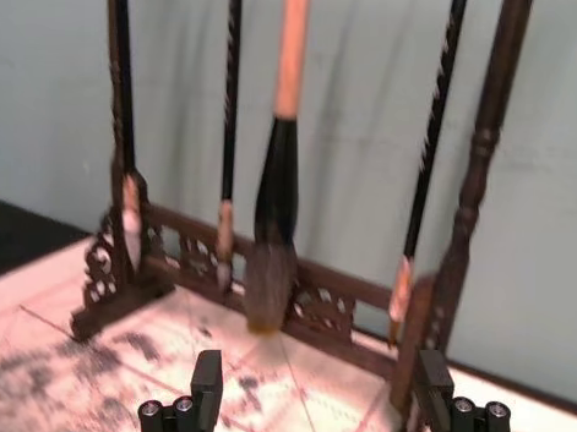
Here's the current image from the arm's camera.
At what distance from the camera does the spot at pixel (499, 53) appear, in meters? ~0.207 meters
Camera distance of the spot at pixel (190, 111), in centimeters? ~46.5 centimeters
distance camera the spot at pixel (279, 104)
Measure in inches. ~10.0 inches
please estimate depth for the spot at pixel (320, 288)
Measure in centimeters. ~30.0 centimeters
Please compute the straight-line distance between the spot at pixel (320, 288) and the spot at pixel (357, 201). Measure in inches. ~4.8 inches
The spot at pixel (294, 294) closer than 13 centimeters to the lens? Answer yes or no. no
